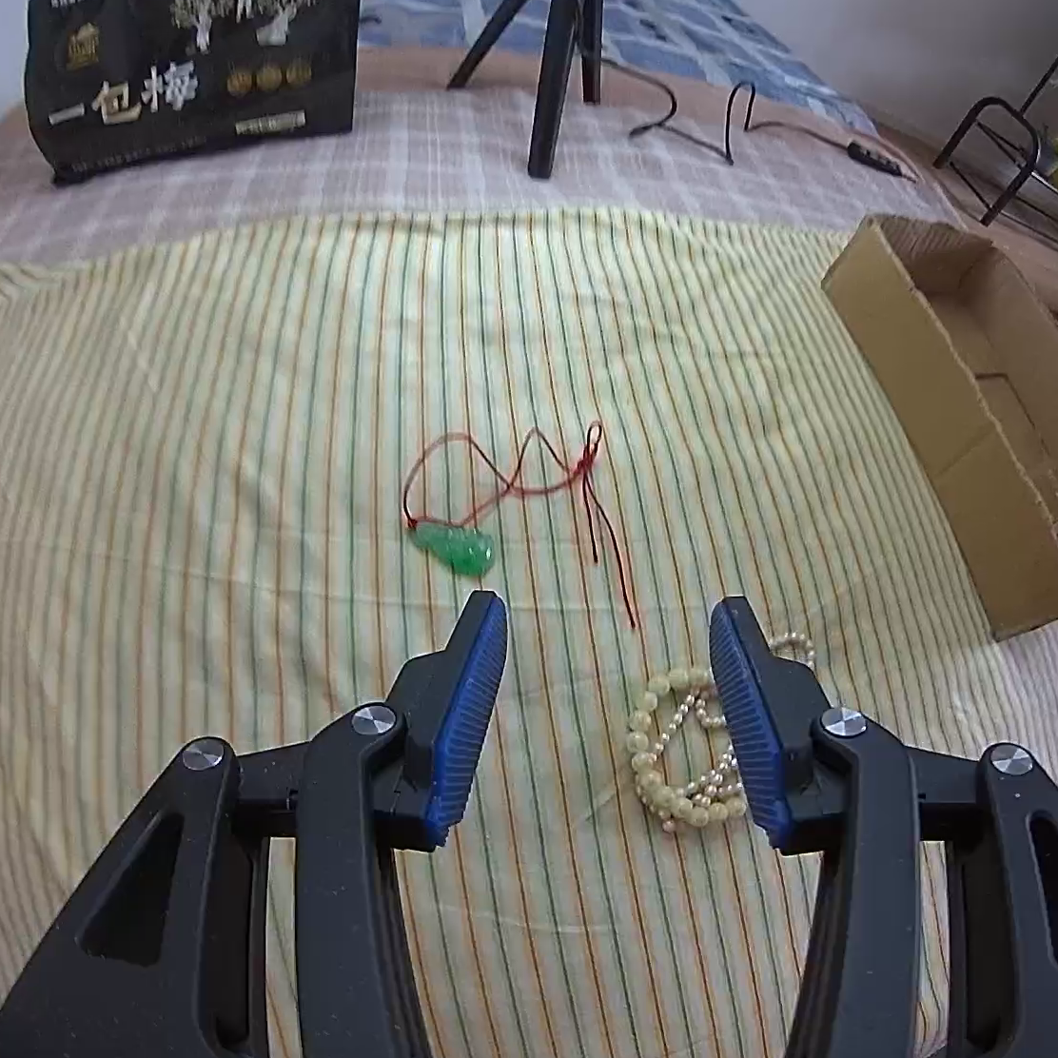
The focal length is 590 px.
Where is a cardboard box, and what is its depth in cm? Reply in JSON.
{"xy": [974, 424], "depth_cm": 25.3}
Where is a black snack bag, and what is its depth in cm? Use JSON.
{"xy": [208, 42], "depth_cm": 22.2}
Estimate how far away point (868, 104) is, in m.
1.61
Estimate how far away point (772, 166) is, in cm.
43.7
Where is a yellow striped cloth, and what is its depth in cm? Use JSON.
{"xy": [124, 480], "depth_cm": 17.1}
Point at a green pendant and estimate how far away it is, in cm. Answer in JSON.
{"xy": [461, 549], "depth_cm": 20.4}
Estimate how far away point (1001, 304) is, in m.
0.37
